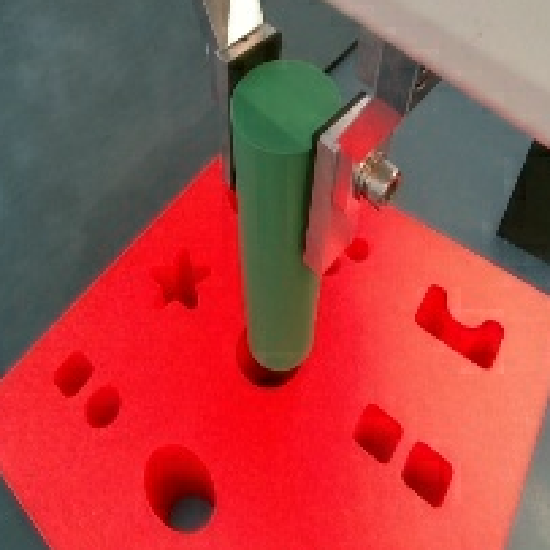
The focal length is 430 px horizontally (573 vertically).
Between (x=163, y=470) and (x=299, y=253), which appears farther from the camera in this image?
(x=163, y=470)

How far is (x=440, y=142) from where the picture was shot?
15.52 inches

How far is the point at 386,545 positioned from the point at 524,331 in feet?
0.387

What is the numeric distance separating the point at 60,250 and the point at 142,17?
0.513ft

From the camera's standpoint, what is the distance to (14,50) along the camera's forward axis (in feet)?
0.942

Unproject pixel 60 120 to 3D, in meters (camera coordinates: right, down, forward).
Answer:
(-0.155, -0.084, 0.301)

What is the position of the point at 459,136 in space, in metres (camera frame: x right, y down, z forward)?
(0.169, -0.095, 0.397)

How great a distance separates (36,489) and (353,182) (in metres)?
0.178

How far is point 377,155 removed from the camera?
0.112 m

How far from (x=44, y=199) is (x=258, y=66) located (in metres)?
0.223

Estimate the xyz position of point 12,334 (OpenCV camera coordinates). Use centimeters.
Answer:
(-17.7, 3.0, 27.6)

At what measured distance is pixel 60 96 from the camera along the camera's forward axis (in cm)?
30.2

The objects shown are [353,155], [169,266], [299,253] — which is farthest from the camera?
[169,266]

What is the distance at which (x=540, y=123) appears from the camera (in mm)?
64

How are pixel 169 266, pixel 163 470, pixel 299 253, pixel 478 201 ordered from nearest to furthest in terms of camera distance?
pixel 299 253 < pixel 163 470 < pixel 169 266 < pixel 478 201

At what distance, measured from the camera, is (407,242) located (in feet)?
0.861

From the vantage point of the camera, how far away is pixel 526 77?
63 millimetres

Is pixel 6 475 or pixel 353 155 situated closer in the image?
pixel 353 155

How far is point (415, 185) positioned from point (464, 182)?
0.041 meters

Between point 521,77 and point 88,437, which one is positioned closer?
point 521,77

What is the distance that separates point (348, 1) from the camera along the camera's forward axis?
3.04 inches

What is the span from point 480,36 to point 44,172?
0.300 metres

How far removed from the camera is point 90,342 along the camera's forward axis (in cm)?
23.0
